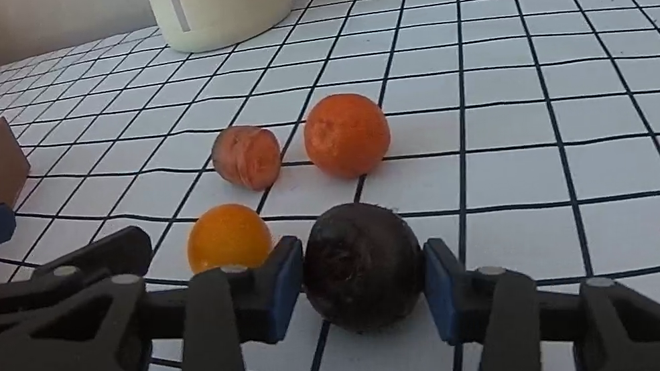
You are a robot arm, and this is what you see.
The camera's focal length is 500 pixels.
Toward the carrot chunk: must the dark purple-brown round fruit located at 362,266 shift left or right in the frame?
Left

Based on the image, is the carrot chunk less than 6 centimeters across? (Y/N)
Y

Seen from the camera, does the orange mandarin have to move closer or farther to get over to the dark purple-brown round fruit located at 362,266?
Closer

